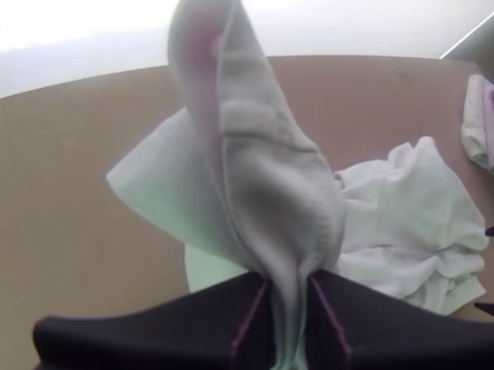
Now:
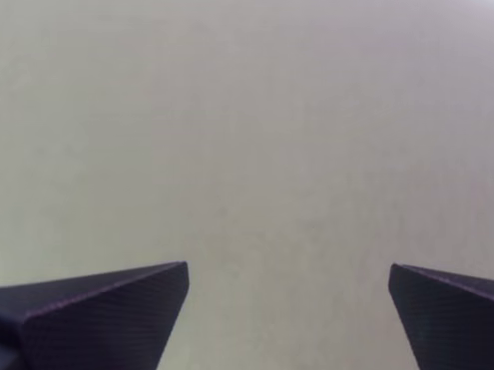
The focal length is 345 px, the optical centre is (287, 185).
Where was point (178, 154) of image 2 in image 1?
hidden
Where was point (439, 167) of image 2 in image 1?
hidden
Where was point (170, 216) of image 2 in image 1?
out of view
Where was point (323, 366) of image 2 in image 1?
out of view
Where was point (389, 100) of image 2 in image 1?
hidden
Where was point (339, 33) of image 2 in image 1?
hidden
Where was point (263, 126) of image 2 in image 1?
[105, 309]
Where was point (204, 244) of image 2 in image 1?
out of view
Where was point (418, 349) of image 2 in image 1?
on the gripper
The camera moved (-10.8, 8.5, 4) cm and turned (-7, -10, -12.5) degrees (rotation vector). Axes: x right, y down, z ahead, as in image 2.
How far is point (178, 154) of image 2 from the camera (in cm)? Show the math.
In image 1: hidden, so can't triangulate
Estimated depth ≈ 22.3 cm
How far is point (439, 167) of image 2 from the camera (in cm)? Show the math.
In image 1: hidden, so can't triangulate
Estimated depth ≈ 28.9 cm
